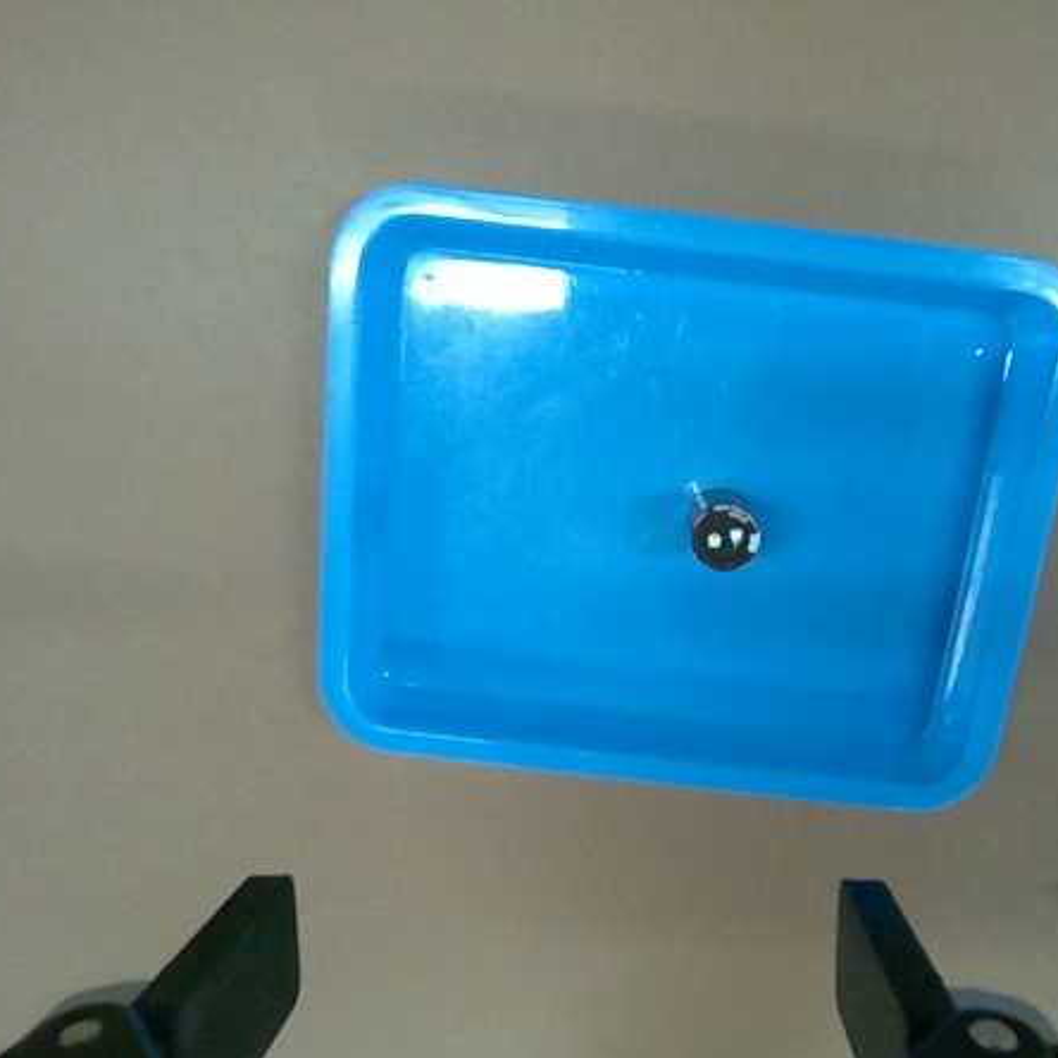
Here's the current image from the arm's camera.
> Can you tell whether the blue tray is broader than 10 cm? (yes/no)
yes
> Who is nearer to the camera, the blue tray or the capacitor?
the capacitor
